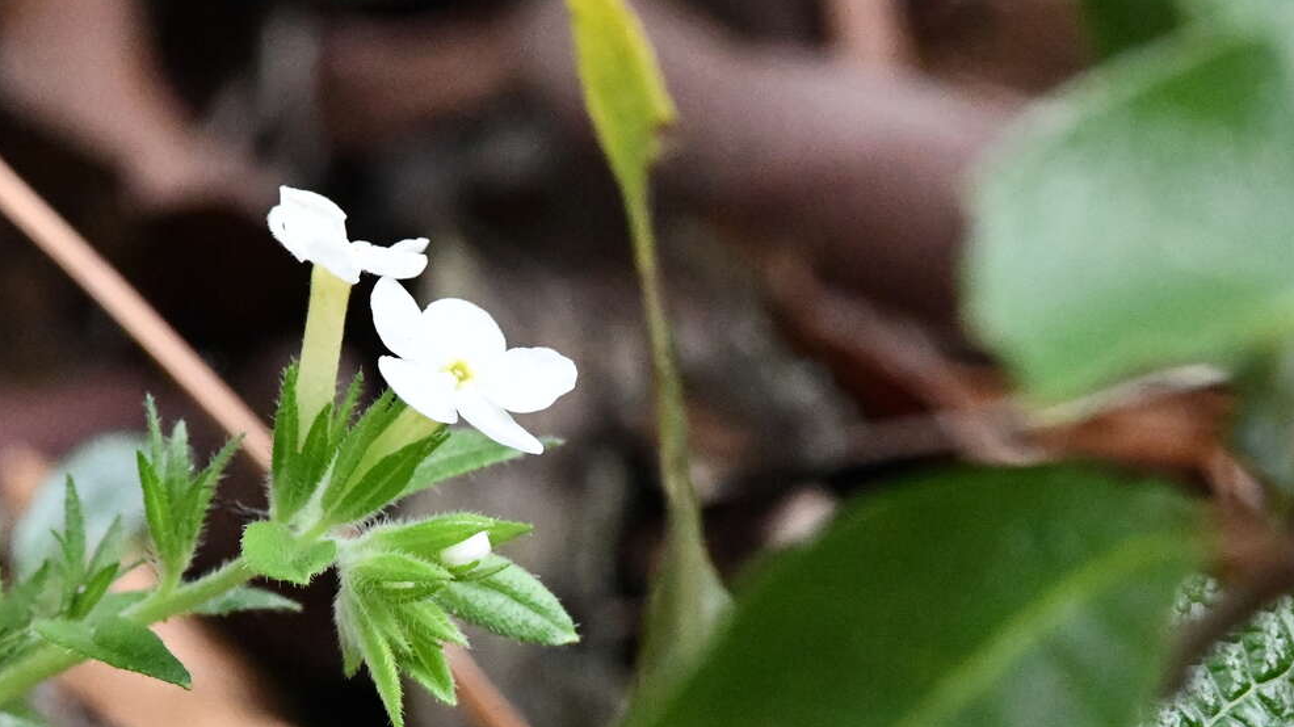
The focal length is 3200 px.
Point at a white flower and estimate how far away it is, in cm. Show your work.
Pixel: (465, 365)
Edges: (374, 316), (546, 408)
Span in the image = √((546 − 374)² + (408 − 316)²) = 195 px
Actual span ≈ 1.4 cm
Distance from the camera = focal length × actual span ÷ span in the image = 3200 × 1.4 ÷ 195 = 23.0 cm
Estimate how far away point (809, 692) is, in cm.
17.1
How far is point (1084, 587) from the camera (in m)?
0.175
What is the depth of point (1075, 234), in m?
0.164
